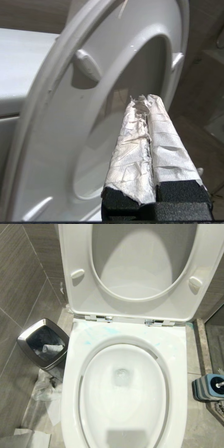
How much further from the camera does point <108, 147> appear to be than point <103, 22>? Use cm. Number only.
22.6

How far is point <3, 66> from me, looking through this camera? Use cm. Number only.
27.6

Depth reading at point <129, 50>? Use cm. Number only.
26.9

